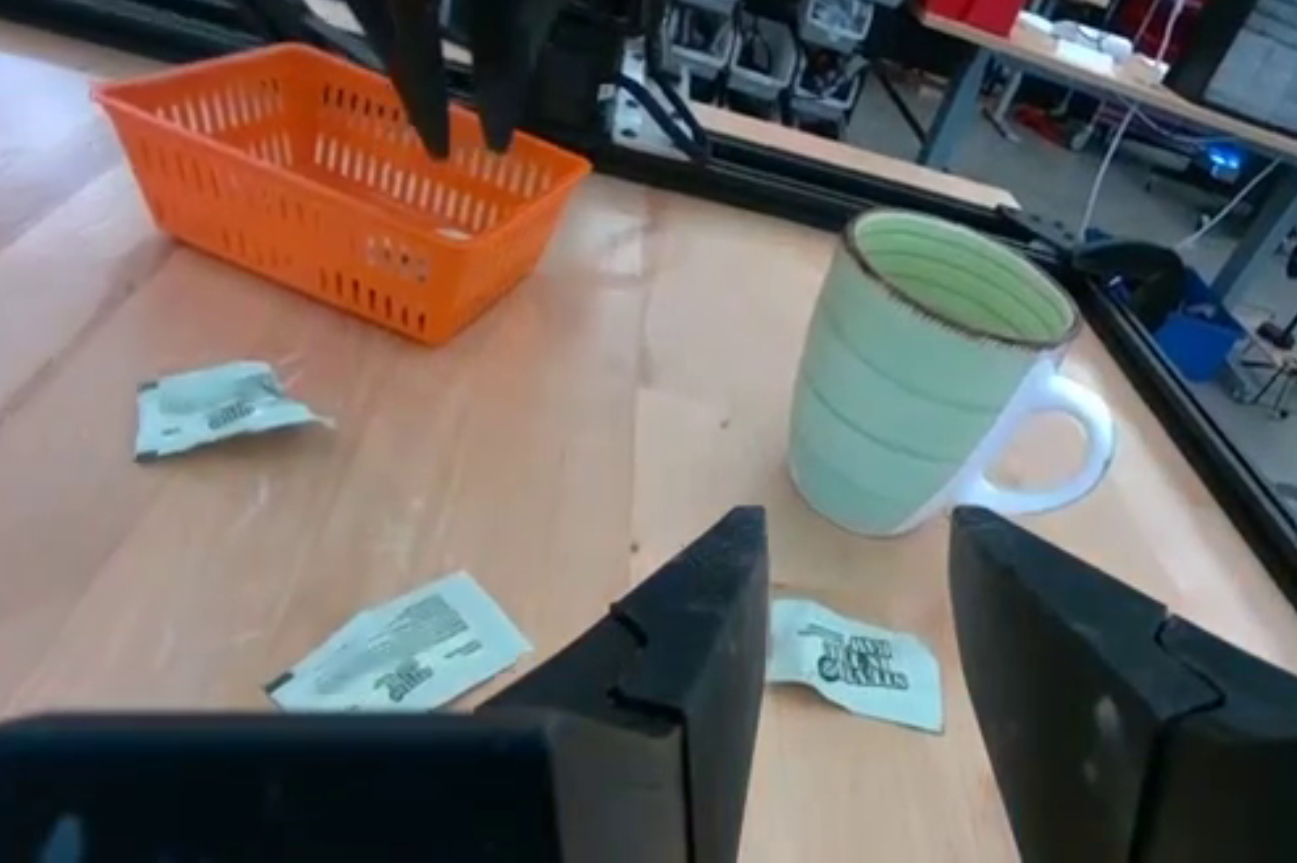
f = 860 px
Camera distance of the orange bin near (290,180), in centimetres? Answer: 30.2
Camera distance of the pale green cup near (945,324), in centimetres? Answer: 26.2
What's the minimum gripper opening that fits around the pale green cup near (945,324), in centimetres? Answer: 10.7
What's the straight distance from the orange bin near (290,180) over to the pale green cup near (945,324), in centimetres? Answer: 23.5
